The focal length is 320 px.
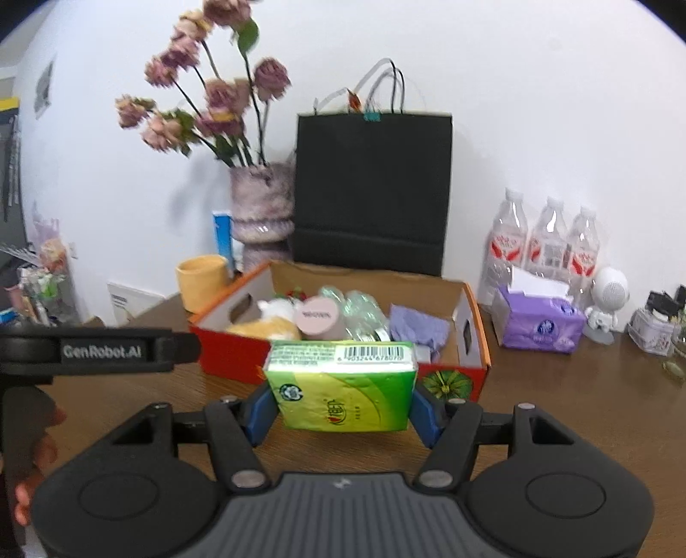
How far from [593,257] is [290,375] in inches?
21.64

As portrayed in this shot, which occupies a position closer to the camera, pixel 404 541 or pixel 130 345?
pixel 404 541

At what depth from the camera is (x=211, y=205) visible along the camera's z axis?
28.63 inches

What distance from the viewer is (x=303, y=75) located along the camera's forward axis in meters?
0.513

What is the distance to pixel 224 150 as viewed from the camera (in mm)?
507

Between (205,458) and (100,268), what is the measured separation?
4.162ft

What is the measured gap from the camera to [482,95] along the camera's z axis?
423mm

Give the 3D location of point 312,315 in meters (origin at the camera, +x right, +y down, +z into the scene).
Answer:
(-0.037, 0.006, 0.391)

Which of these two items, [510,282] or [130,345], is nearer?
[130,345]

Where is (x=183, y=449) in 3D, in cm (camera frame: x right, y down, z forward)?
(-15.4, 13.4, 26.0)

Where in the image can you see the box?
(343,339)

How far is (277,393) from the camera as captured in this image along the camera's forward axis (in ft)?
0.413

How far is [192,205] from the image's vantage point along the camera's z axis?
0.750m

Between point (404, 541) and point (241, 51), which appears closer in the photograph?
point (404, 541)

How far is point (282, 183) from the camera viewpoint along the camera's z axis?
0.544 meters

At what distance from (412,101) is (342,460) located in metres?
0.563

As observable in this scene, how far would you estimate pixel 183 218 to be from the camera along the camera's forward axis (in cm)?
77.9

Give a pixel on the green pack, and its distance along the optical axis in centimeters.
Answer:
(343, 386), 12.2 centimeters

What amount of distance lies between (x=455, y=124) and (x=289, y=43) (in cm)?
38.5
